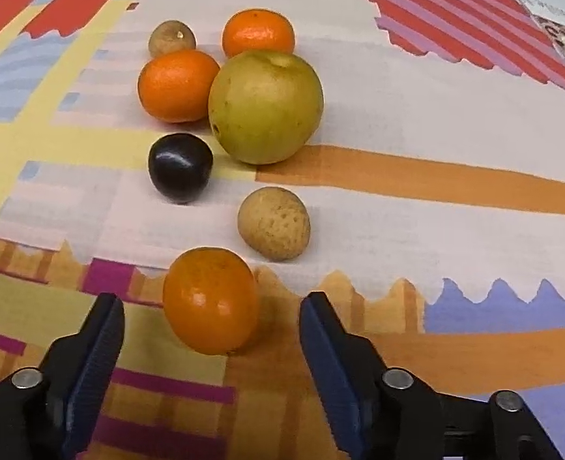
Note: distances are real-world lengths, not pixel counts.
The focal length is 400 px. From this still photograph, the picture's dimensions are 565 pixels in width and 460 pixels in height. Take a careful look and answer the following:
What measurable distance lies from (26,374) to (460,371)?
0.140m

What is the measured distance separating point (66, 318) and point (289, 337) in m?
0.082

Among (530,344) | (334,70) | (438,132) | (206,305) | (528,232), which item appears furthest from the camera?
(334,70)

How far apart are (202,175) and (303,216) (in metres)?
0.044

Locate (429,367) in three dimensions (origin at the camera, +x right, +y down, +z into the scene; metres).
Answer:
(0.055, 0.050, 0.136)

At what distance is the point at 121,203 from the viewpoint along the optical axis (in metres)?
0.160

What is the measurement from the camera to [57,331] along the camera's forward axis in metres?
0.128

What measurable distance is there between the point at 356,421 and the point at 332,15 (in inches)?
10.61

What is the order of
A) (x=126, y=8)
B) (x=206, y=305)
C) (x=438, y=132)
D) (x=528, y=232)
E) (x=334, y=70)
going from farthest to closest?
(x=126, y=8)
(x=334, y=70)
(x=438, y=132)
(x=528, y=232)
(x=206, y=305)

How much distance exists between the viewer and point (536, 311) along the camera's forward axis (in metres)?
0.150

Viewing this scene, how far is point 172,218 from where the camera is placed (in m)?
0.159

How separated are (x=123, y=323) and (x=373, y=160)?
0.131 m

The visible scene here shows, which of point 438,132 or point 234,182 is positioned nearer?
point 234,182

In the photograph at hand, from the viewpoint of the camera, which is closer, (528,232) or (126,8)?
(528,232)

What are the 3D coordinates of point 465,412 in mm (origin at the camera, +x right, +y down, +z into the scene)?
(42, 40, 76)

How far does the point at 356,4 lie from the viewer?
0.276 metres

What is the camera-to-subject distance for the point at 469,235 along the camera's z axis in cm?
16.8

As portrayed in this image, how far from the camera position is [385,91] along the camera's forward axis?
0.216 m

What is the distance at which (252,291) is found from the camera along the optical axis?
123mm

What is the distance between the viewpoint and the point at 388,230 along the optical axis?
0.543 ft

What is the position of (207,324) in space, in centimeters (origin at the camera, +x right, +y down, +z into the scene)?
(-2.2, 2.8, 11.6)

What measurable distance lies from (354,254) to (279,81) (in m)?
0.072

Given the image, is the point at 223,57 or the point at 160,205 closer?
the point at 160,205
